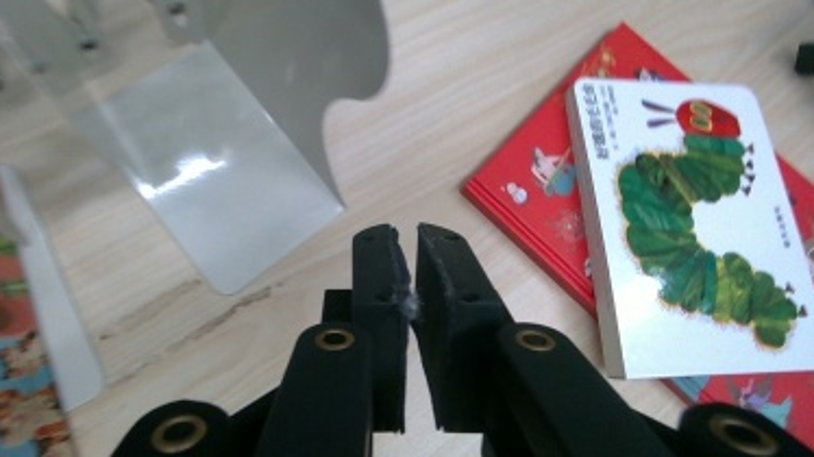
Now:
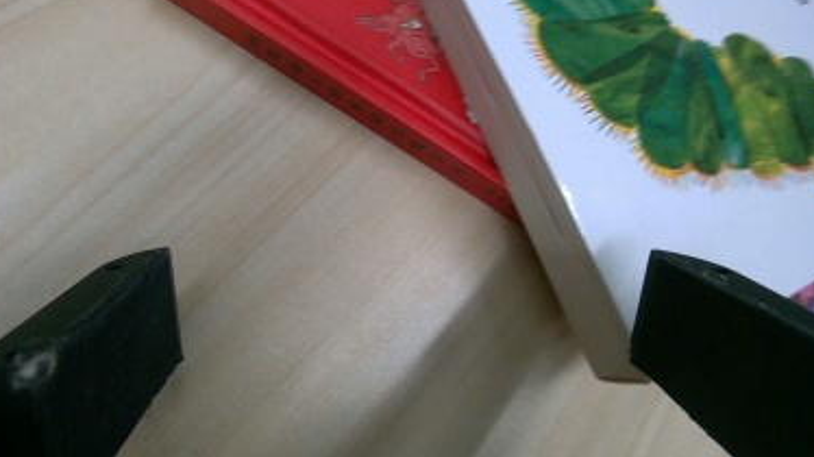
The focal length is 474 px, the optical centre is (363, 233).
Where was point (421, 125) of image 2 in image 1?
[563, 272]
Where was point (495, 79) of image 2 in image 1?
[600, 262]
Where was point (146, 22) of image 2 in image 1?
[456, 208]
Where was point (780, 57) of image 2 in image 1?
[755, 270]
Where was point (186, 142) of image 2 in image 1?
hidden
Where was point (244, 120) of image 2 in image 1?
[489, 255]
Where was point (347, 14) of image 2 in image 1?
[540, 218]
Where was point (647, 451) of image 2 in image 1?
hidden
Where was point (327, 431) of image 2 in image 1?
hidden
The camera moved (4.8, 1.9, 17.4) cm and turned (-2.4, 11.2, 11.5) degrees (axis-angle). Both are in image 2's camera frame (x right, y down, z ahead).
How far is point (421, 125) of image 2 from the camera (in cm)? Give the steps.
Same point in image 1: (563, 272)
Lens distortion: small
Corrected for the turn = (563, 272) rotated by (2.4, -11.2, -11.5) degrees = (463, 221)
Parallax in y = 221 - 125 = 96 px
Pixels from centre = 221 - 233 = -12 px
Depth = (focal length * move down - pixels from centre * move ahead) / parallax = (474 * 1.9 - (-12) * 17.4) / 96 = (900.6 - (-208.8)) / 96 = 1109.4 / 96 = 11.6 cm
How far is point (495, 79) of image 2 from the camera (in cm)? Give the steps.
Same point in image 1: (600, 262)
Lens distortion: small
Corrected for the turn = (600, 262) rotated by (2.4, -11.2, -11.5) degrees = (493, 205)
Parallax in y = 205 - 79 = 126 px
Pixels from centre = 205 - 233 = -28 px
Depth = (focal length * move down - pixels from centre * move ahead) / parallax = (474 * 1.9 - (-28) * 17.4) / 126 = (900.6 - (-487.2)) / 126 = 1387.8 / 126 = 11.0 cm
